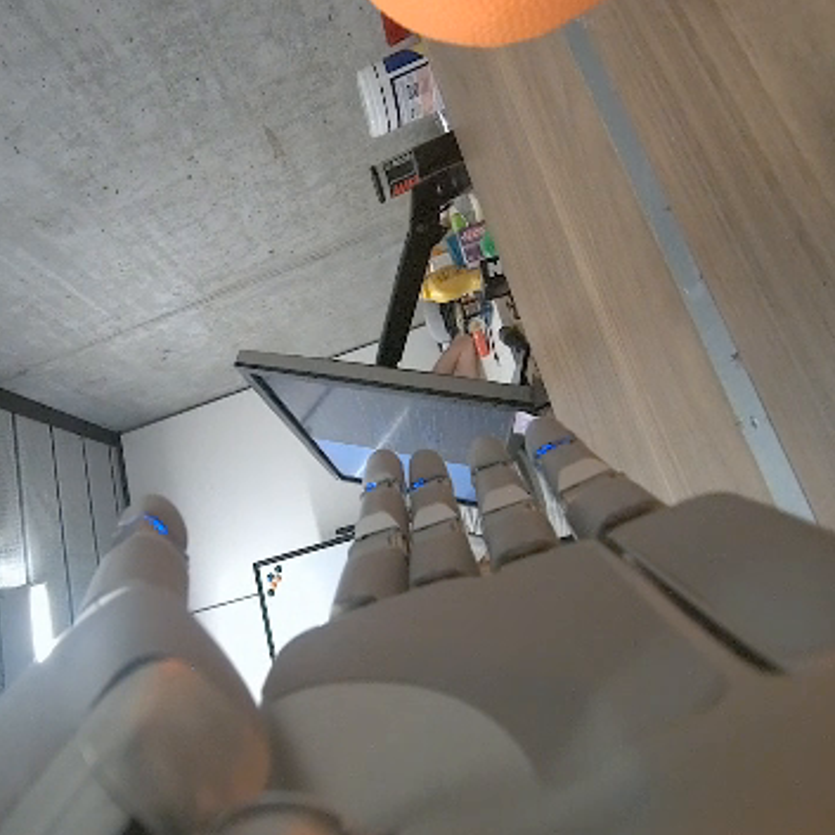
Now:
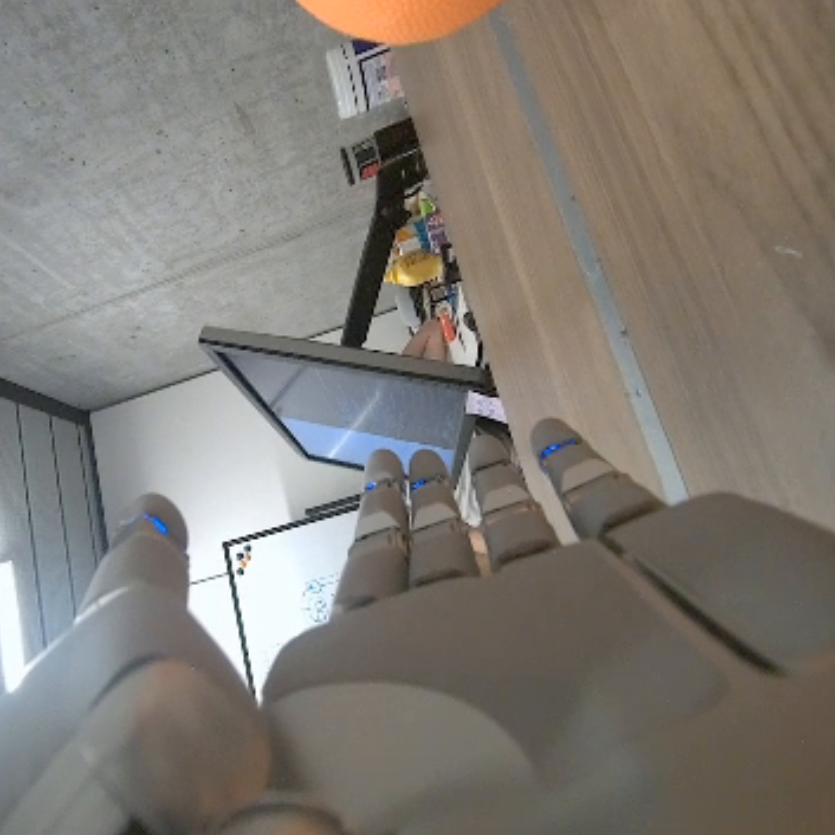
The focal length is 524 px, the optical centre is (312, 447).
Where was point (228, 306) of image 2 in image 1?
[256, 326]
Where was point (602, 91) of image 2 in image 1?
[714, 88]
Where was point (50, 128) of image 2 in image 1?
[85, 159]
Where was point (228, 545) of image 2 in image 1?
[258, 565]
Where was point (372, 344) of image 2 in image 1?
[407, 363]
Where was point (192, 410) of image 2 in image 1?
[221, 430]
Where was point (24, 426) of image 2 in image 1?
[58, 449]
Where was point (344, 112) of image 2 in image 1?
[375, 130]
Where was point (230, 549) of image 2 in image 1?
[260, 570]
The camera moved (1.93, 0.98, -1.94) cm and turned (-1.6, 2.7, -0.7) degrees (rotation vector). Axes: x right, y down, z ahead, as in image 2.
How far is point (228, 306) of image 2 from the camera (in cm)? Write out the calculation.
In image 1: (256, 326)
Lens distortion: small, but non-square pixels can throw off triangulation
Depth ≈ 199.8 cm
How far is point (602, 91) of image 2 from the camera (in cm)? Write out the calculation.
In image 1: (714, 88)
Lens distortion: small, but non-square pixels can throw off triangulation
Depth ≈ 20.4 cm
